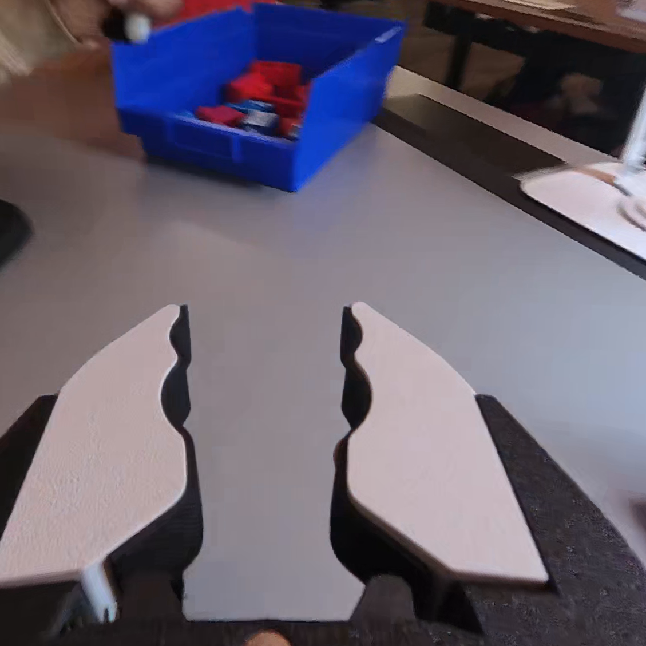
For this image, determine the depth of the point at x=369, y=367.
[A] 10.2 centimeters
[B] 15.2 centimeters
[A] 10.2 centimeters

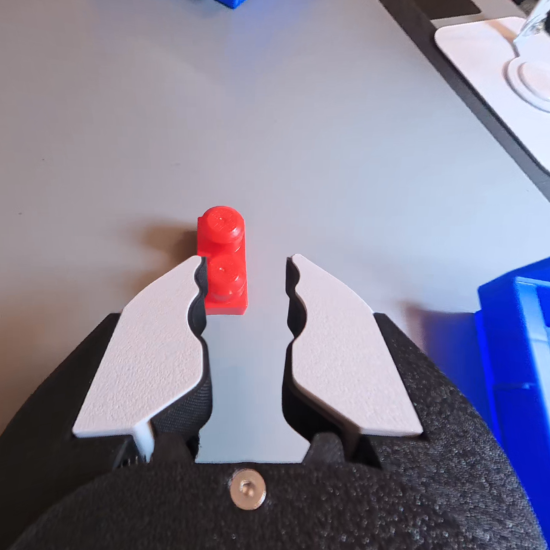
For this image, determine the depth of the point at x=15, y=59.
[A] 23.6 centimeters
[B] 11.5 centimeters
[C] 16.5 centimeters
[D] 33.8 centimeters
[A] 23.6 centimeters

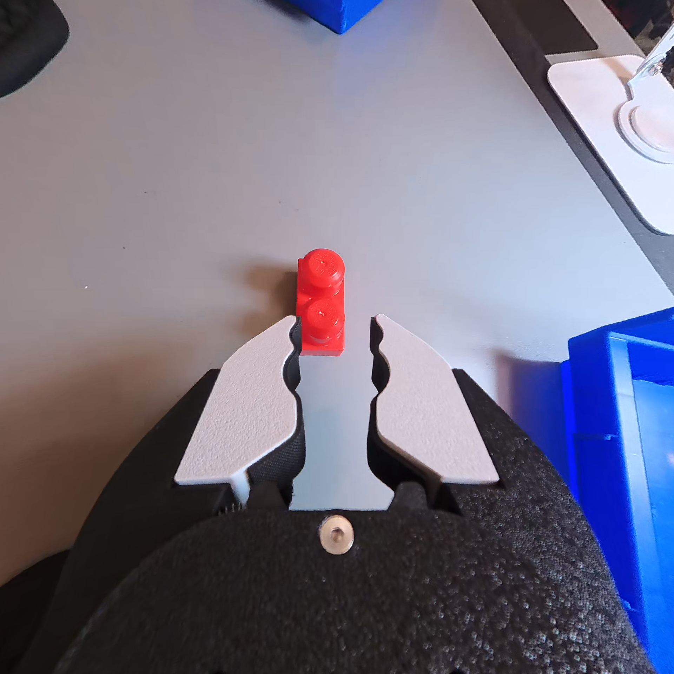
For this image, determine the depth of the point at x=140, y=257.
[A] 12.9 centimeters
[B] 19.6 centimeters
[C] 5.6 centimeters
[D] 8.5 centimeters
[B] 19.6 centimeters

